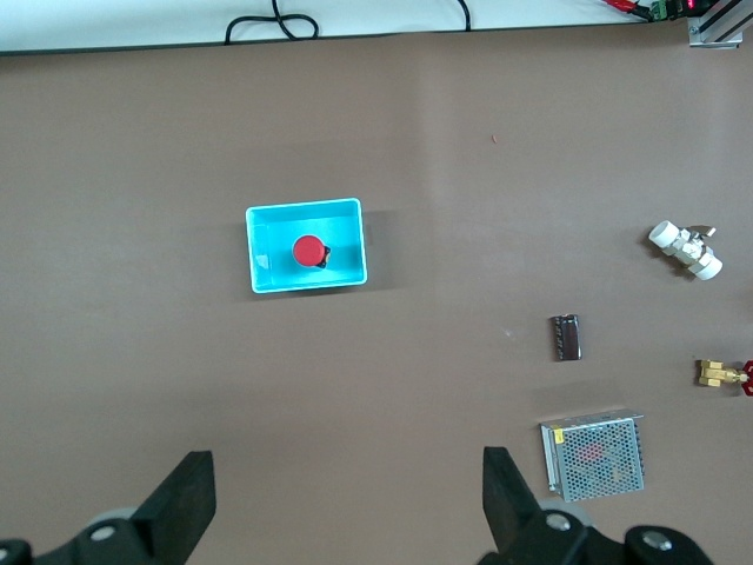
[request] Give me the signed offset of the red button from the camera along each of the axes x right, y down, z forward, in cm.
[reply] (-8.6, -4.6, 56.0)
